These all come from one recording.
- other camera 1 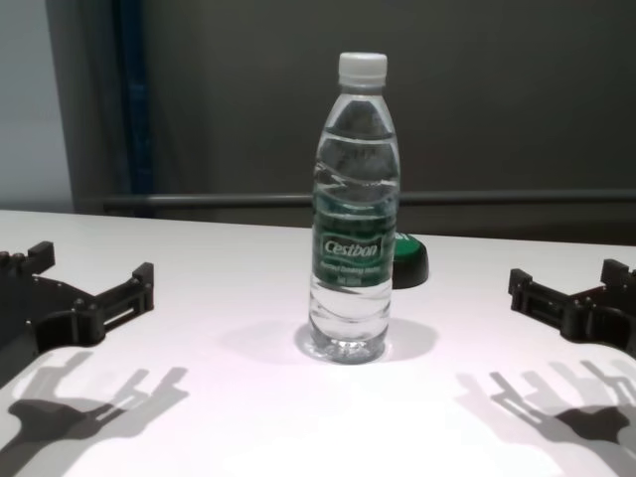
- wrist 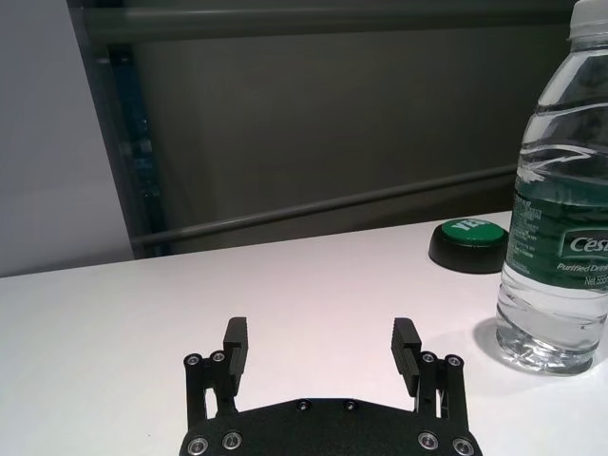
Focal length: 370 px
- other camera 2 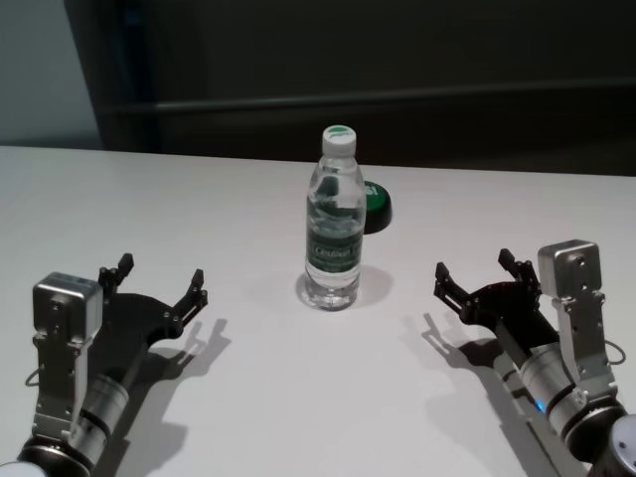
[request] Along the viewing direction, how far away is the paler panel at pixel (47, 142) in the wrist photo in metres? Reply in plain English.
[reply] 0.472 m, roughly.
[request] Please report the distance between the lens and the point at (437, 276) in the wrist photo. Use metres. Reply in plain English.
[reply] About 0.385 m.
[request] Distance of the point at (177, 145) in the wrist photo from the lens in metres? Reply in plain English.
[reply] It's 0.790 m away.
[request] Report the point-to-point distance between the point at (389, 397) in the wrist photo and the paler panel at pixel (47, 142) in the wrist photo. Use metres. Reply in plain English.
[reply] Straight line: 0.497 m.
